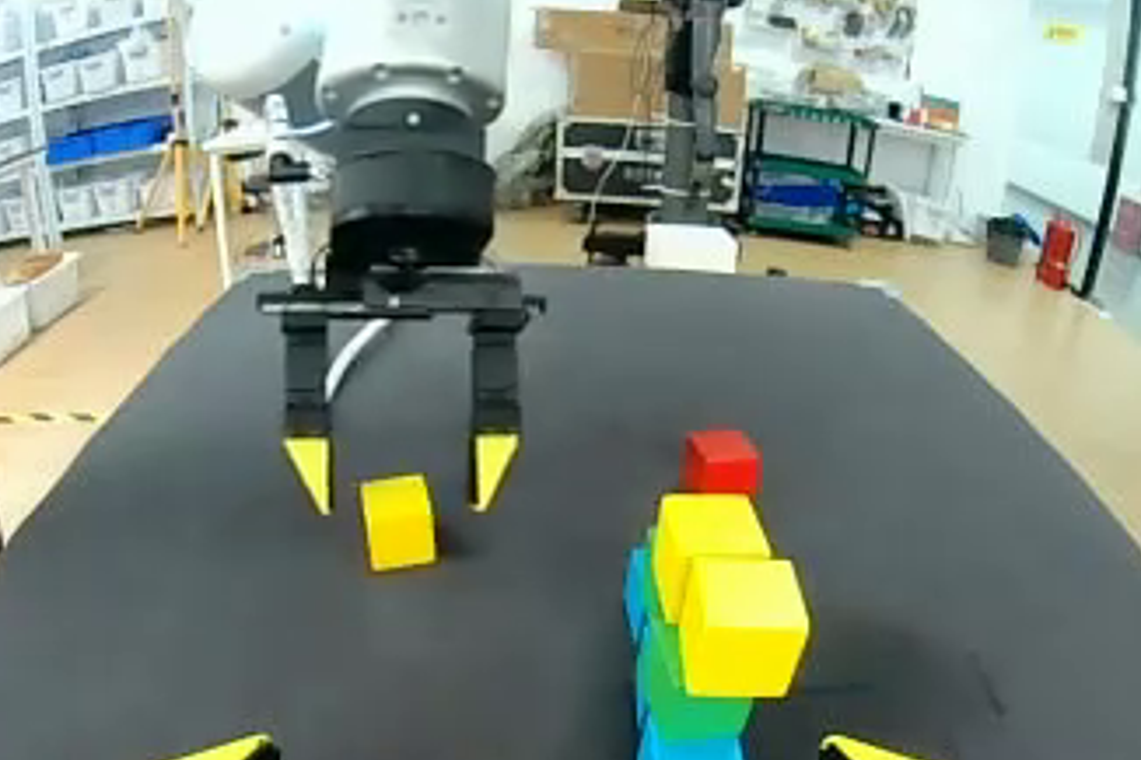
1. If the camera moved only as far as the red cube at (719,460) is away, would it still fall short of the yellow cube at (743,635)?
no
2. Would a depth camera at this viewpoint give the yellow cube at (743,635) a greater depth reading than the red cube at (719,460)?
no
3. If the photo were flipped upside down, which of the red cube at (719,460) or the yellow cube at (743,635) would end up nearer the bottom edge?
the red cube
